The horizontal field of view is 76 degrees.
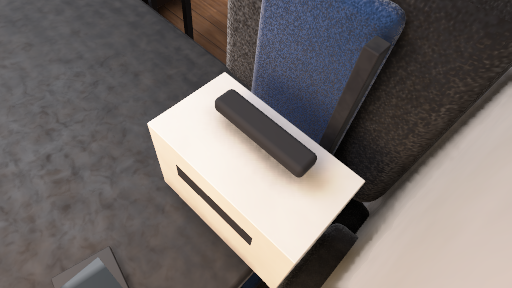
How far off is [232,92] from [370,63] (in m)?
0.241

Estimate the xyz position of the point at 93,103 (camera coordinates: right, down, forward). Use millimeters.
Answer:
(-452, -113, 920)

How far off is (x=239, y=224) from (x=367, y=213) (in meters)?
0.590

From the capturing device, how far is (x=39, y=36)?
1.042m

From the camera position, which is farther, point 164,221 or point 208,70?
point 208,70

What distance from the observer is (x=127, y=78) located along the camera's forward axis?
98.1cm

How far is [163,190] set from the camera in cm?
79.8

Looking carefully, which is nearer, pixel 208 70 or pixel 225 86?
pixel 225 86

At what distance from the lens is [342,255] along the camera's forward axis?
772 millimetres

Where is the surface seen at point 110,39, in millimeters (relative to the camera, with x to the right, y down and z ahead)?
(-469, -337, 1064)

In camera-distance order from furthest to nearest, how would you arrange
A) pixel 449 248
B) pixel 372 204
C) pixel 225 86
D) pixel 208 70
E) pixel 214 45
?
pixel 214 45 → pixel 372 204 → pixel 208 70 → pixel 225 86 → pixel 449 248

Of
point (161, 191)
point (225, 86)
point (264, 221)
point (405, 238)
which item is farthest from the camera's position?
point (161, 191)

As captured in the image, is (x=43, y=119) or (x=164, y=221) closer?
(x=164, y=221)

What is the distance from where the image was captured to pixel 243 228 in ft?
1.891

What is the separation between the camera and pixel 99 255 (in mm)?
693

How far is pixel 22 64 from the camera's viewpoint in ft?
3.193

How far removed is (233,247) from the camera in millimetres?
716

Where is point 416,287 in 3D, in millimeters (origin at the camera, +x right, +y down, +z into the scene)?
(106, 94, 218)

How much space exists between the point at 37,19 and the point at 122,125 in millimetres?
543

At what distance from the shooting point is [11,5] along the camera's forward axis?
110.9 cm

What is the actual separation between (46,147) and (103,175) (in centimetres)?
17.3

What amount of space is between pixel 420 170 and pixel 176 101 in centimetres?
65.5

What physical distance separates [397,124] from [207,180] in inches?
16.39
